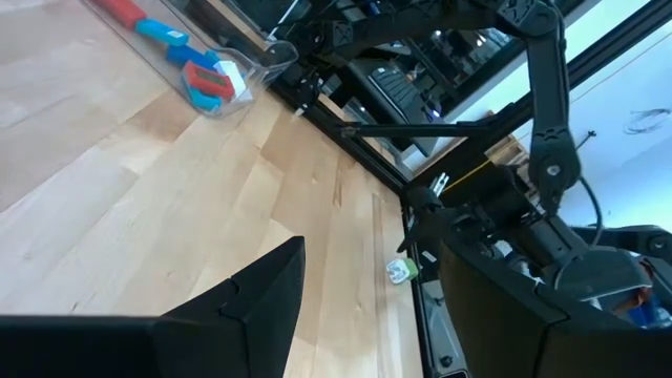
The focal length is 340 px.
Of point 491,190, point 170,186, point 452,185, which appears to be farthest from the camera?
point 452,185

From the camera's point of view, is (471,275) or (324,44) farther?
(324,44)

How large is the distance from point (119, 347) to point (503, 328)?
68 millimetres

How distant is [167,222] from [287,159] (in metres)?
0.245

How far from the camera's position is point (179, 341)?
3.9 centimetres

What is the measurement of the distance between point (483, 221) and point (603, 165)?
3.303m

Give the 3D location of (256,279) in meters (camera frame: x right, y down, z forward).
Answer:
(-0.018, 0.019, 0.074)

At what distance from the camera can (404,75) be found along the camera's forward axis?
4.201 feet

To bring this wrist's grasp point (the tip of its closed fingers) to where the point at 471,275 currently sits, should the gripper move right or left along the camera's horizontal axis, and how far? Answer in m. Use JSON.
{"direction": "right", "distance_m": 0.022}

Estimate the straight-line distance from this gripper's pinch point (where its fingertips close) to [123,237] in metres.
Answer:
0.257

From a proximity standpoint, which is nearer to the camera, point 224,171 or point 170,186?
point 170,186

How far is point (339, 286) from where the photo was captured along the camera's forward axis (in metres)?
0.445

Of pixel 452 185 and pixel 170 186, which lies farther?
pixel 452 185

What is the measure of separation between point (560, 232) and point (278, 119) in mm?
460

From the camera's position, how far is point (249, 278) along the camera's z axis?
0.244 feet

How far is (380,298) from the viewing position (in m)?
0.491

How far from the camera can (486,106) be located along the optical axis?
11.127 feet

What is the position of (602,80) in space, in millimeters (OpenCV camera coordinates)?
(2193, -936, 2802)

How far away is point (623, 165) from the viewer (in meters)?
2.884

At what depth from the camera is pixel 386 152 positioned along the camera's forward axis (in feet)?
2.895

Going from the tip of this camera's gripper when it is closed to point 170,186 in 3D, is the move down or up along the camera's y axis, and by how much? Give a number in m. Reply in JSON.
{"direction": "up", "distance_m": 0.025}

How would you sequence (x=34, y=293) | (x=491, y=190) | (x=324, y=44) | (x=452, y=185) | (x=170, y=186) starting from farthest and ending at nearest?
(x=452, y=185)
(x=324, y=44)
(x=491, y=190)
(x=170, y=186)
(x=34, y=293)

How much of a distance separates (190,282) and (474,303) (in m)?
0.279

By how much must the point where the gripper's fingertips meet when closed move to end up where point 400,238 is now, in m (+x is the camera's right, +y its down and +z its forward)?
(0.109, 0.071, 0.552)

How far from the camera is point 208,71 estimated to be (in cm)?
45.6

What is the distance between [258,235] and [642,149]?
11.683 feet

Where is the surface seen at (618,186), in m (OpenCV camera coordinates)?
(2.422, -0.053, 2.909)
